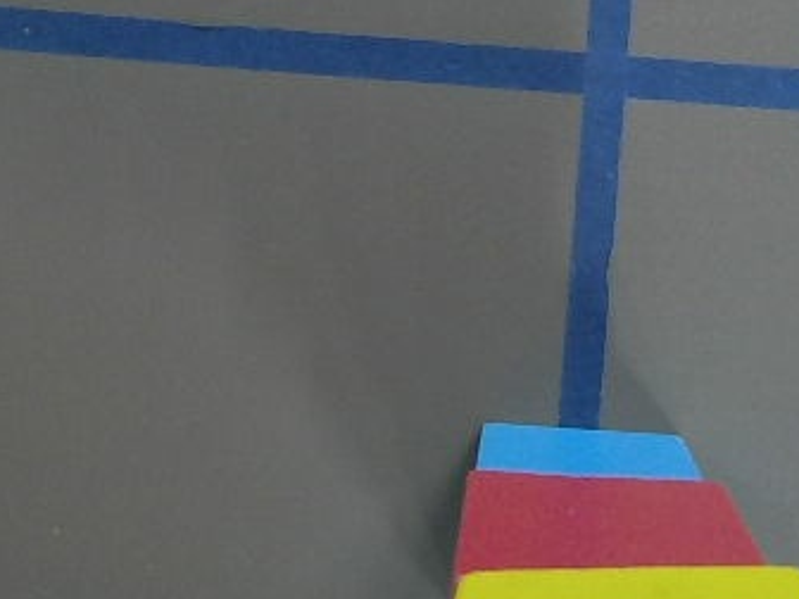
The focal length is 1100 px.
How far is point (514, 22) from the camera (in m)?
0.263
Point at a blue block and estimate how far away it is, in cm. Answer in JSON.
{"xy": [569, 452], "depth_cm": 24.9}
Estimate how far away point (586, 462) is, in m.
0.245
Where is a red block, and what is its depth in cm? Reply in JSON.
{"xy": [521, 519], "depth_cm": 19.7}
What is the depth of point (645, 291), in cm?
26.6
